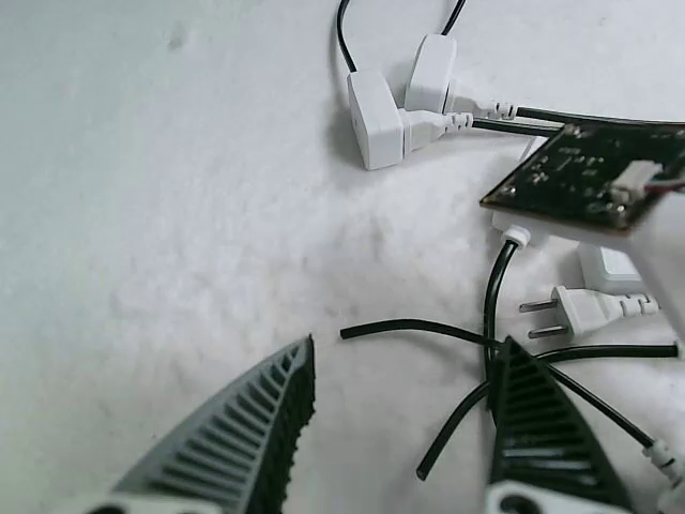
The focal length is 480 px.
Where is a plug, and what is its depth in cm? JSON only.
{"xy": [583, 311], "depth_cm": 19.8}
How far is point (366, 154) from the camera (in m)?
0.25
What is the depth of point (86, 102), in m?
0.32
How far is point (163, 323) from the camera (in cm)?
23.2
